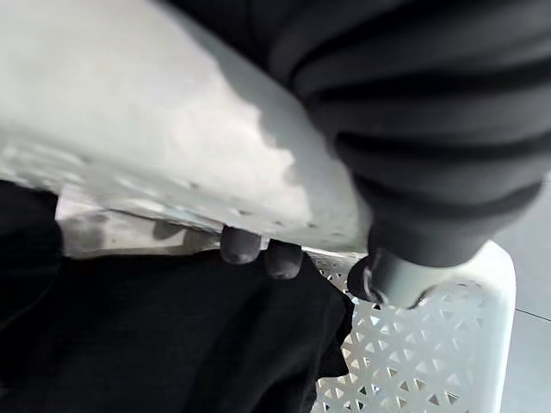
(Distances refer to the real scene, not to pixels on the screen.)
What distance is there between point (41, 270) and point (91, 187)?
0.04 meters

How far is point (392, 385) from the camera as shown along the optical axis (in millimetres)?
179

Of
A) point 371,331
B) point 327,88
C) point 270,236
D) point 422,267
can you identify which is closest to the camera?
point 327,88

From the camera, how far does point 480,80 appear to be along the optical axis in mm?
39

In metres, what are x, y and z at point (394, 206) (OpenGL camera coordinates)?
(0.026, 0.002, -0.060)

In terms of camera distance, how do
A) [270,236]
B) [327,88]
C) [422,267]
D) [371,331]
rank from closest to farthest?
[327,88] < [422,267] < [270,236] < [371,331]

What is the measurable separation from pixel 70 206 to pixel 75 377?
0.06 metres

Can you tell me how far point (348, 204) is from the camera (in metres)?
0.07

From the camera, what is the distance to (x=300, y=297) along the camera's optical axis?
15.1cm

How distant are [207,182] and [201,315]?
0.08 m

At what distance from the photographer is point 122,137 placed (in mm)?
48

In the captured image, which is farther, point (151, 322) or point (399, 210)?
point (151, 322)

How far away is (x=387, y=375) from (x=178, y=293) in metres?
0.16

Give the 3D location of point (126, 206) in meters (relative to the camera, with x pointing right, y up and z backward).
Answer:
(-0.054, 0.003, -0.090)

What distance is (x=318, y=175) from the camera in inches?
2.50

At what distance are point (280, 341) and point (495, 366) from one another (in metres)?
0.12

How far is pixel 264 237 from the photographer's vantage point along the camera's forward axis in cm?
10.9

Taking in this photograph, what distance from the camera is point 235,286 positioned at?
13.4 centimetres

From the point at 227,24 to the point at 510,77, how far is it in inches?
1.80

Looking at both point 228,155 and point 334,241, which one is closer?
point 228,155

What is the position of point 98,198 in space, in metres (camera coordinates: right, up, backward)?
(-0.060, 0.006, -0.085)

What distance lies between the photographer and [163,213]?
0.10 metres

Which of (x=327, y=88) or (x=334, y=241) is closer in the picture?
(x=327, y=88)
